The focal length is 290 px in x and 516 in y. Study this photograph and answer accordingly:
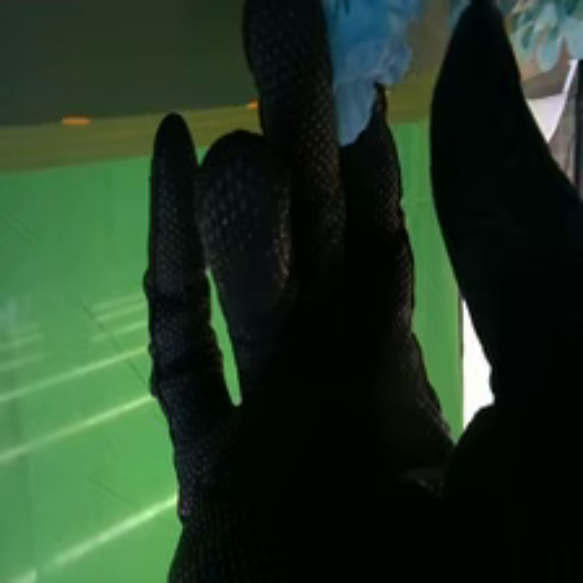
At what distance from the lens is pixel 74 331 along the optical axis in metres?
0.654

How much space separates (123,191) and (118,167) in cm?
3.0

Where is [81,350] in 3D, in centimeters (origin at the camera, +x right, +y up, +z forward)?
(-48.3, -7.8, 66.2)

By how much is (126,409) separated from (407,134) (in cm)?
89.1

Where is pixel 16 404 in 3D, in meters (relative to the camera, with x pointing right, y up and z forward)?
(-0.599, -0.141, 0.631)

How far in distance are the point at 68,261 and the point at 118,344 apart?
14.3 centimetres

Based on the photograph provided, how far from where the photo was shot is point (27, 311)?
62.3 cm

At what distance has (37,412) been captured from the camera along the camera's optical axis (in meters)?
0.645

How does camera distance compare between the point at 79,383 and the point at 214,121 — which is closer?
the point at 214,121

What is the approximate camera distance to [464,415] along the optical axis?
1.118 meters

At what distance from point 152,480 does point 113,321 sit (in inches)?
9.64

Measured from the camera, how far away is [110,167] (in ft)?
2.144

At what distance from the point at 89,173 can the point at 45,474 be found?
1.304 ft

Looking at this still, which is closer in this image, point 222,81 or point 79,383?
point 222,81

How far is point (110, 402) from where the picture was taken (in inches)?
27.25

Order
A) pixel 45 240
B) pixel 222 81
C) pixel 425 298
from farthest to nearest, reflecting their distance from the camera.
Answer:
pixel 425 298
pixel 45 240
pixel 222 81

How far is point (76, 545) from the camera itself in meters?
0.693

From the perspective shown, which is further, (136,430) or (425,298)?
(425,298)

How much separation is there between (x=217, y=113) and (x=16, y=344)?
0.636 meters

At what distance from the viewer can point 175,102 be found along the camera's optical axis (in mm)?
252

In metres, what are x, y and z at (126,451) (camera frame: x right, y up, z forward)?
(-0.411, -0.224, 0.713)

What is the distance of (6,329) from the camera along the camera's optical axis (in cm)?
61.2

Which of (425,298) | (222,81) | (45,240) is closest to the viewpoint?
(222,81)
